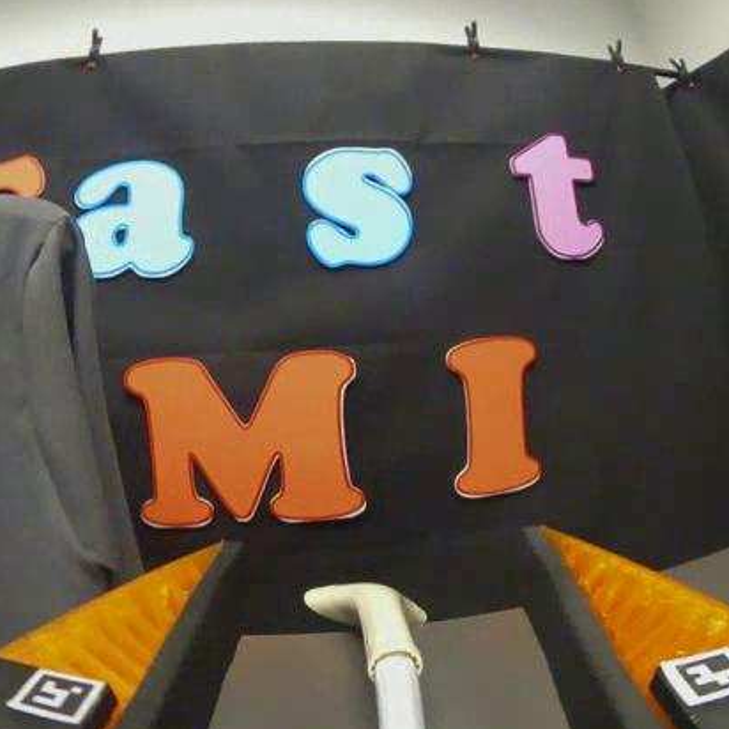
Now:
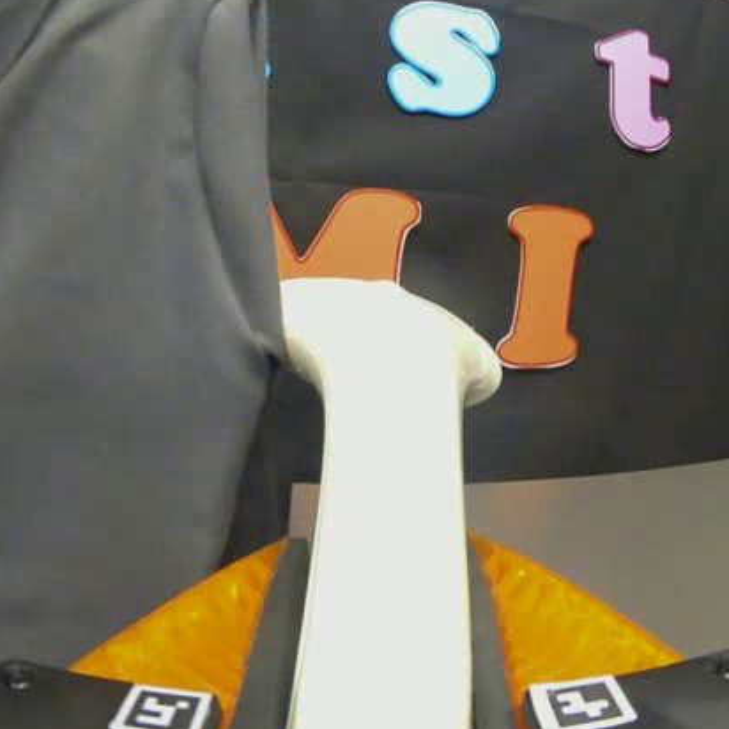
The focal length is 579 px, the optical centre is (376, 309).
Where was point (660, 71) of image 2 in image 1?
[582, 172]
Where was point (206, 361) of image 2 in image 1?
[56, 568]
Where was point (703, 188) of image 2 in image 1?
[646, 283]
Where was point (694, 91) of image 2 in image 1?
[621, 183]
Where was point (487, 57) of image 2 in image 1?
[401, 197]
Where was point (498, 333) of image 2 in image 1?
[450, 471]
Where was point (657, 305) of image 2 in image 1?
[618, 410]
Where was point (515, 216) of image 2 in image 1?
[453, 354]
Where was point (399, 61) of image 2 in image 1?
[315, 217]
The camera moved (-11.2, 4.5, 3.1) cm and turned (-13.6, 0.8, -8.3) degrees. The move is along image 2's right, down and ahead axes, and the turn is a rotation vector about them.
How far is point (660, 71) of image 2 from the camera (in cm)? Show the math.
Match in image 1: (582, 172)
Lens distortion: too large to triangulate
Estimated depth ≈ 98.7 cm
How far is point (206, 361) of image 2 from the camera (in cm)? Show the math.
Match in image 1: (56, 568)
Lens distortion: too large to triangulate
Estimated depth ≈ 22.3 cm
